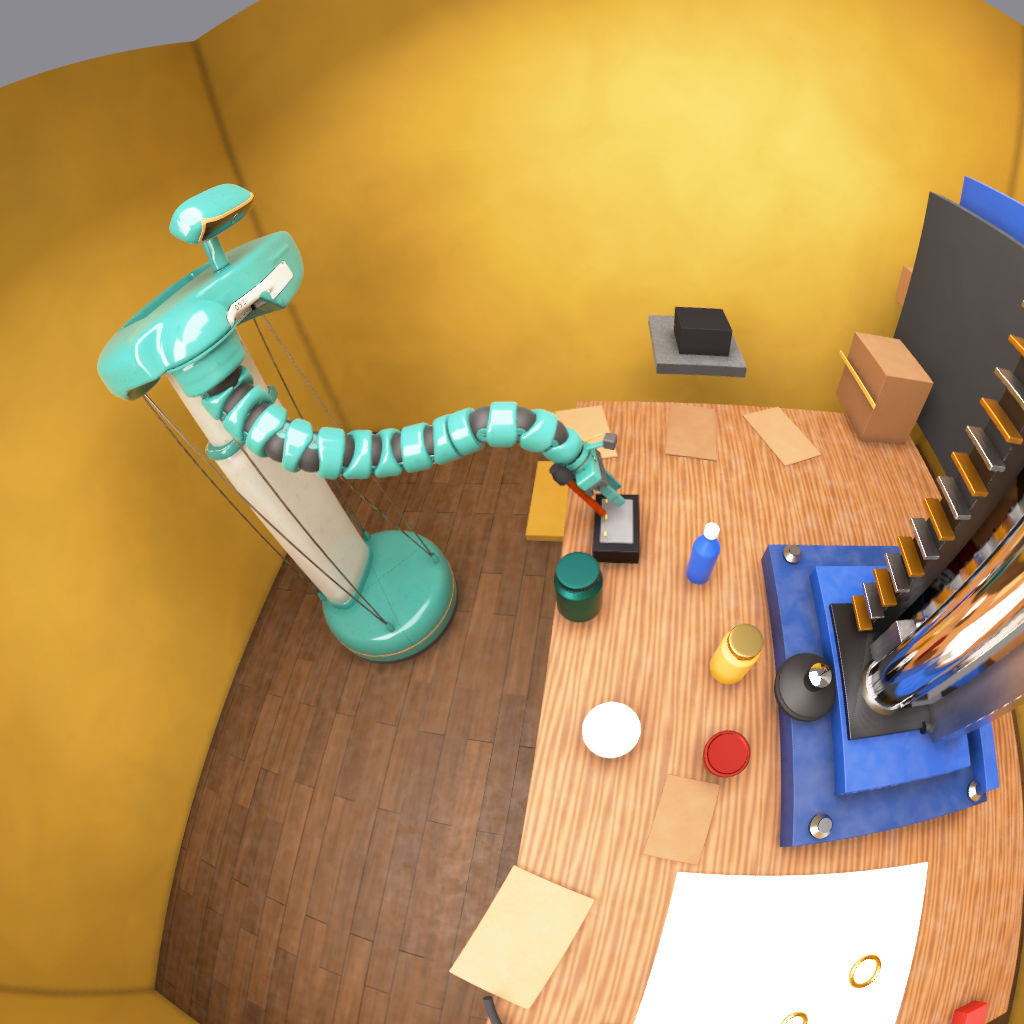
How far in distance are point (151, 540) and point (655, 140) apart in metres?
2.324

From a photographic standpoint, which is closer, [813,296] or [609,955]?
[609,955]

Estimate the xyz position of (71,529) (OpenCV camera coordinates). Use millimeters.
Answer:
(-1382, 55, 981)

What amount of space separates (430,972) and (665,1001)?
986 mm

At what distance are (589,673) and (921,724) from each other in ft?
2.128

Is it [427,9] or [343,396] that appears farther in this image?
[343,396]

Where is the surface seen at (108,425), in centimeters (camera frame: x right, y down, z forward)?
(-134.5, -28.8, 110.7)

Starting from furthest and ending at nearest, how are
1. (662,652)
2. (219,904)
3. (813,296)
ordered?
(813,296), (219,904), (662,652)

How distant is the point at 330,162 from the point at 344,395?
130.7cm

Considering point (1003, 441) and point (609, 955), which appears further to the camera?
point (609, 955)

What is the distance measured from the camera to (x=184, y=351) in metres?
0.634

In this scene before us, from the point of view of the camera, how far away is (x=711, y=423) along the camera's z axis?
1198 millimetres

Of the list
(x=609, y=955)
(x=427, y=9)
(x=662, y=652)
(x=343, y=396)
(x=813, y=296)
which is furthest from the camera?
(x=343, y=396)

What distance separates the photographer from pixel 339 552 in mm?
1536

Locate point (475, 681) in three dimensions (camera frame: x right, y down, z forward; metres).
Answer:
(-0.132, 0.615, 1.597)

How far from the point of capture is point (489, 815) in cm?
127.7

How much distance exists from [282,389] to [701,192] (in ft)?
6.749

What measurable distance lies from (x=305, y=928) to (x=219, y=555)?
4.959ft

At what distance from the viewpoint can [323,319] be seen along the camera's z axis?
2.058 metres

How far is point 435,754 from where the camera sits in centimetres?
143.6

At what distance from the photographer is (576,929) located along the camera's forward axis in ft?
1.716

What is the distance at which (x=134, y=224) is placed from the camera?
102.2cm

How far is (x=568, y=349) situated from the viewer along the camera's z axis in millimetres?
2029
